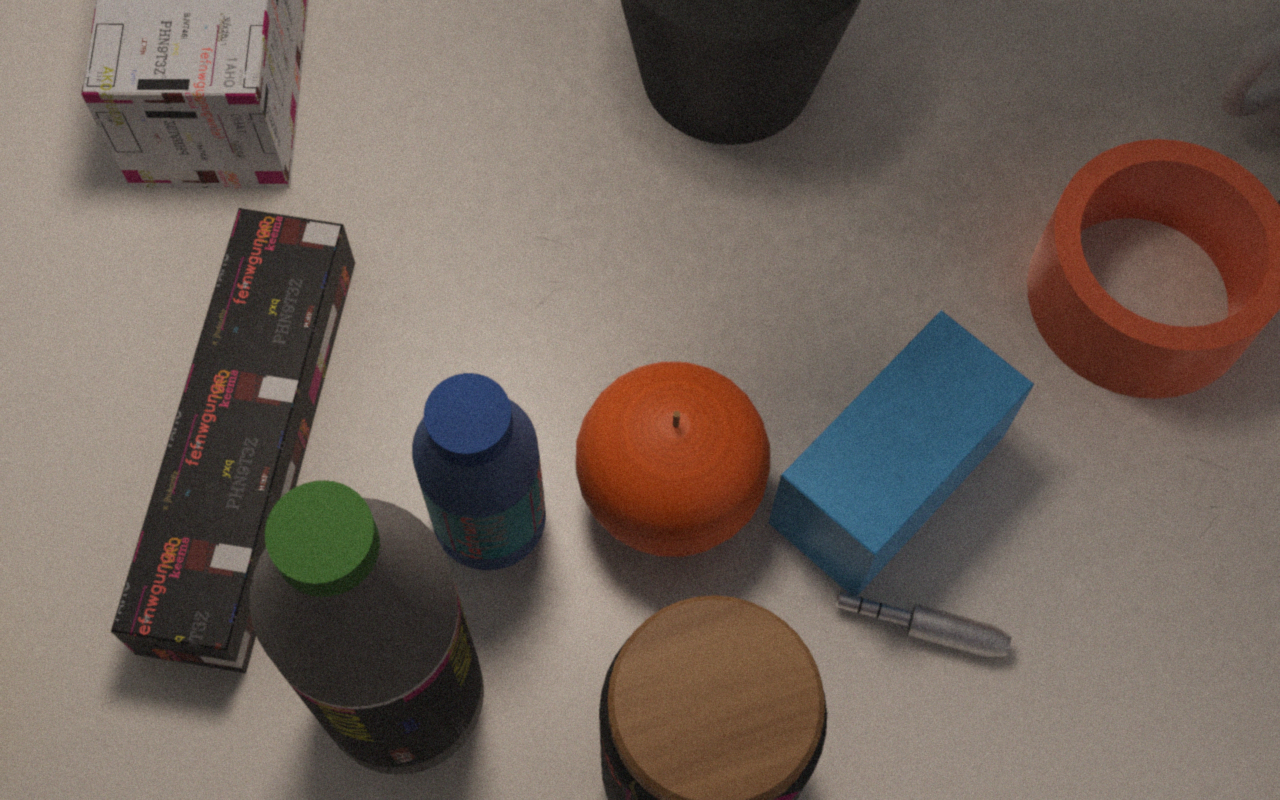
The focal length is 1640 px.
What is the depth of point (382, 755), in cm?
58.4
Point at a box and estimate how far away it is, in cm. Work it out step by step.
Pixel: (236, 440)
Opposite edges: (176, 661), (294, 216)
Apparent size = sqrt((294 - 176)^2 + (661 - 216)^2) = 460 px
Physical size: about 18.5 cm
Depth = focal length * physical size / apparent size = 1640 * 18.5 / 460 = 66.0 cm
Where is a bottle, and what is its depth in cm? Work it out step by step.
Pixel: (480, 473)
Opposite edges: (419, 483), (539, 459)
Apparent size = sqrt((539 - 419)^2 + (483 - 459)^2) = 122 px
Physical size: about 4.4 cm
Depth = focal length * physical size / apparent size = 1640 * 4.4 / 122 = 59.1 cm
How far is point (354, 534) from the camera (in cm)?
45.2
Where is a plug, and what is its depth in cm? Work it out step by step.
Pixel: (935, 625)
Opposite edges: (836, 598), (1009, 646)
Apparent size = sqrt((1009 - 836)^2 + (646 - 598)^2) = 180 px
Physical size: about 6.9 cm
Depth = focal length * physical size / apparent size = 1640 * 6.9 / 180 = 62.9 cm
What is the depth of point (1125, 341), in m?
0.647
